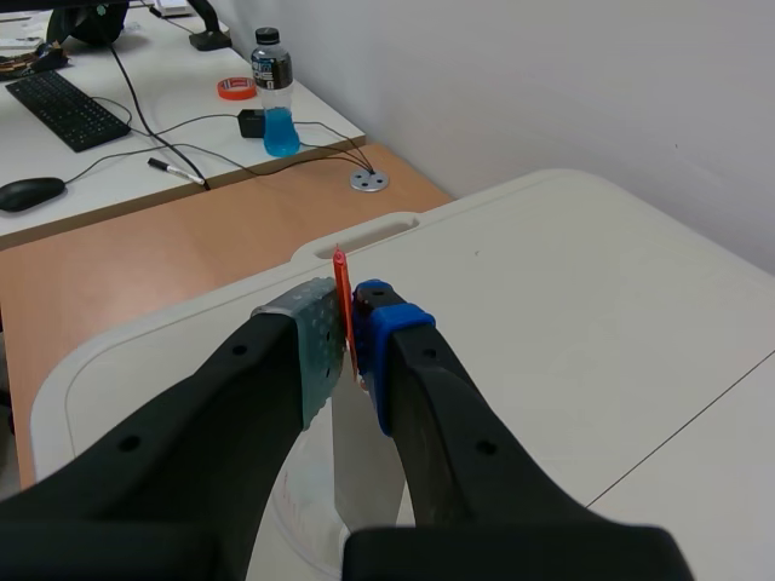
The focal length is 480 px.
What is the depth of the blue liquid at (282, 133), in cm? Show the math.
Actual size ≈ 9.2 cm
Endpoints: (282, 108), (282, 156)
Size in pixels = 156 - 108 = 48 px
Distance from the camera = focal length × actual size / size in pixels = 480 × 9.2 / 48 = 92.0 cm
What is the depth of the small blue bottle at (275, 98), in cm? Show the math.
Actual size ≈ 22.5 cm
Endpoints: (267, 28), (282, 156)
Size in pixels = √((282 - 267)² + (156 - 28)²) = 129 px
Distance from the camera = focal length × actual size / size in pixels = 480 × 22.5 / 129 = 83.7 cm
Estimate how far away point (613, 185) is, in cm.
50.8
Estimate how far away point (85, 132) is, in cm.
94.4
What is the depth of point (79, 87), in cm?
111.8
